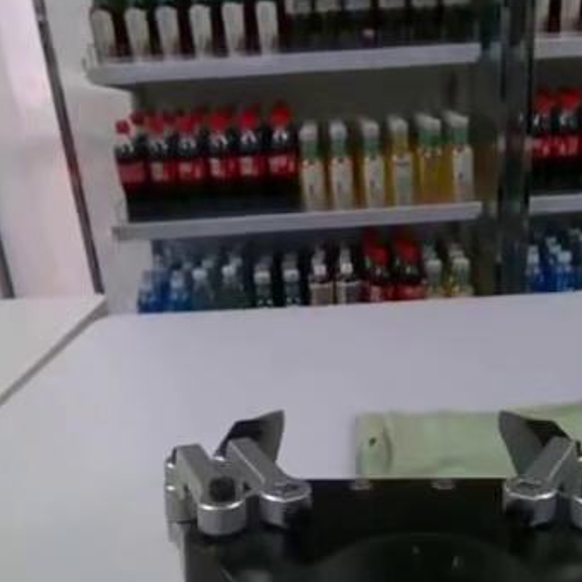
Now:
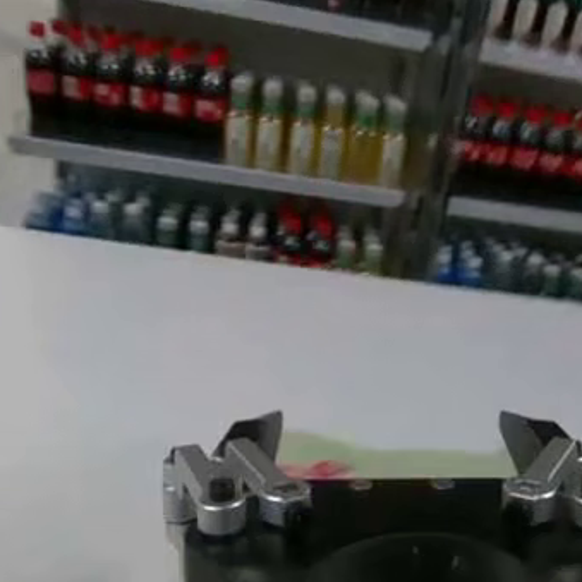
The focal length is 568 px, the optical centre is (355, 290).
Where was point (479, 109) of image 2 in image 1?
[541, 104]
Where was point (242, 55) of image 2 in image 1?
[304, 107]
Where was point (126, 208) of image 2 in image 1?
[223, 270]
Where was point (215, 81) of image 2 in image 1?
[284, 136]
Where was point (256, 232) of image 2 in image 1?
[345, 269]
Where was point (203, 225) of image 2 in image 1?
[294, 273]
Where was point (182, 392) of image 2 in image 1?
[354, 436]
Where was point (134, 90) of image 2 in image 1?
[213, 161]
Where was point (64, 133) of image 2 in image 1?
[158, 214]
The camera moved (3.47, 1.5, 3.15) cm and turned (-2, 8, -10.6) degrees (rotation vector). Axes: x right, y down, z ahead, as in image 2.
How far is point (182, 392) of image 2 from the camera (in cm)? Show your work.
Match in image 1: (354, 436)
Lens distortion: small
With the camera's turn undone = (354, 436) rotated by (2, -8, 10.6) degrees = (250, 407)
Parallax in x = 250 - 182 = 68 px
Pixels from centre = 250 - 355 = -105 px
Depth = (focal length * move right - pixels from centre * move ahead) / parallax = (568 * 3.47 - (-105) * 3.15) / 68 = (1970.96 - (-330.75)) / 68 = 2301.71 / 68 = 33.8 cm
